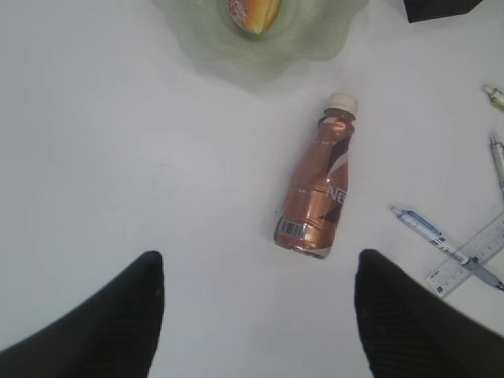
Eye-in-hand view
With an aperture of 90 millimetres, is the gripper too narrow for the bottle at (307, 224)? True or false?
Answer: False.
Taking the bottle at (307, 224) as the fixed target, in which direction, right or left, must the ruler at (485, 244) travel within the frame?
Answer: Left.
